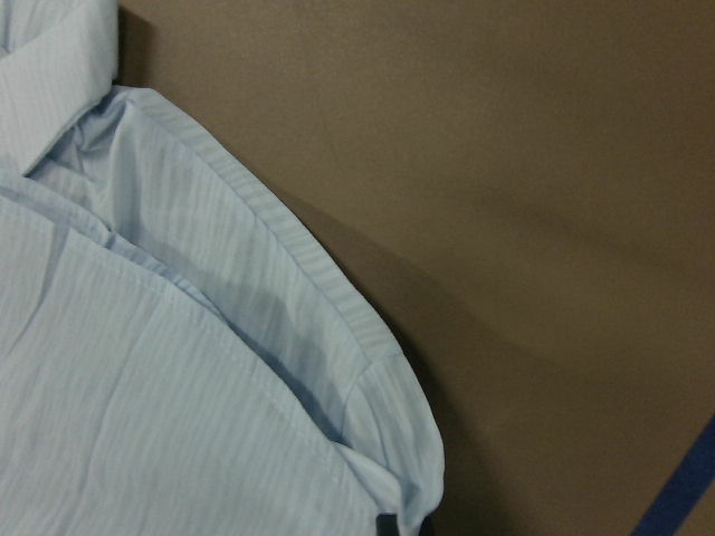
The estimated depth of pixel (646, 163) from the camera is 6.5 in.
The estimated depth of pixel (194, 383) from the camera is 8.2 in.
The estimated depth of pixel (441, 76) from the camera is 7.2 in.
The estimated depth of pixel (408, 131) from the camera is 7.3 in.
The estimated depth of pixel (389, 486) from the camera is 6.5 in.
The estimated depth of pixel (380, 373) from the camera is 6.9 in.
